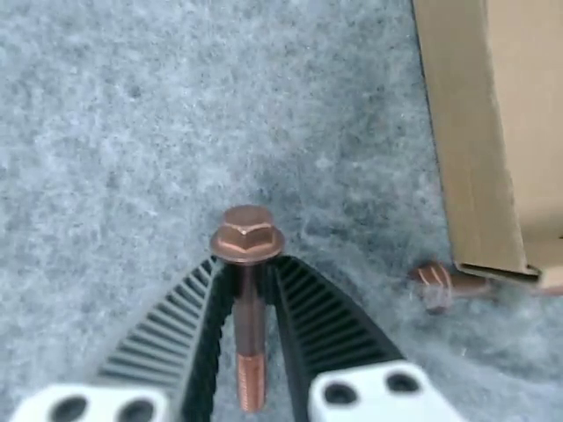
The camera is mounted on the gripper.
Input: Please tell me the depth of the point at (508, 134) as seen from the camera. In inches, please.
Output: 6.5 inches
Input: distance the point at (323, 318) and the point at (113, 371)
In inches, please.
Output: 1.8 inches
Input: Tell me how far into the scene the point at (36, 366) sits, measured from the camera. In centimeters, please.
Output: 13.4 centimeters
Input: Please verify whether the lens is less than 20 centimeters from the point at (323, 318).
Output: Yes
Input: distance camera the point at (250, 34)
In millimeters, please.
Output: 156 millimeters
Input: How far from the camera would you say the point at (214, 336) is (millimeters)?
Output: 98 millimeters
